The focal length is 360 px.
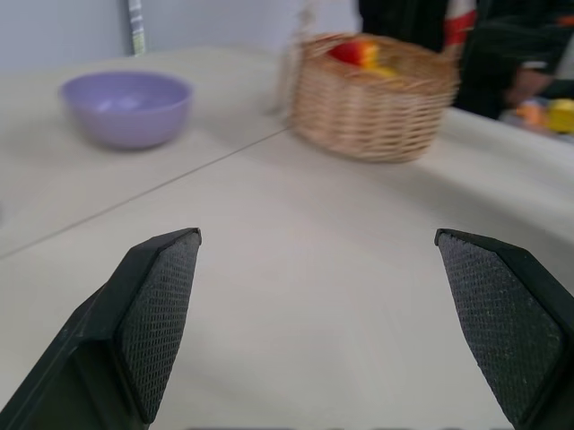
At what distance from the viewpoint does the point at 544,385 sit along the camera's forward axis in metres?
0.061

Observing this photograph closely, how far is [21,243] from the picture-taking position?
0.817 ft

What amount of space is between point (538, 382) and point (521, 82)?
1049mm

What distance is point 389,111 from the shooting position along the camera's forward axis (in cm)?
37.6

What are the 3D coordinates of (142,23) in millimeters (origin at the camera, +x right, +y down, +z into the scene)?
(-369, -491, 891)

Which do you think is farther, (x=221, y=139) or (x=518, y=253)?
(x=221, y=139)

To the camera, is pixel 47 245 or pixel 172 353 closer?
pixel 172 353

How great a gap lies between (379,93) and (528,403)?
0.345 m

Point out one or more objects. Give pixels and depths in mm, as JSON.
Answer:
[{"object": "basket", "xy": [373, 107], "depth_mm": 373}]

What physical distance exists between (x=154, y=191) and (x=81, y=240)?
7.9 centimetres

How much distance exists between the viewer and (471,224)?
1.101 ft

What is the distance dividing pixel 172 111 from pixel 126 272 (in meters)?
0.321

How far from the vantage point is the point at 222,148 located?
39.9cm

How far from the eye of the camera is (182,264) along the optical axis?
89mm

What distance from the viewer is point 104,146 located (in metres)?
0.368

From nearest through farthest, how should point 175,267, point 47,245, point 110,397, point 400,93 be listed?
point 110,397 → point 175,267 → point 47,245 → point 400,93

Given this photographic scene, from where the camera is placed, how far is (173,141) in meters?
0.398

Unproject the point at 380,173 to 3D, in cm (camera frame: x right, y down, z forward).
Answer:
(10.5, -4.8, 39.9)
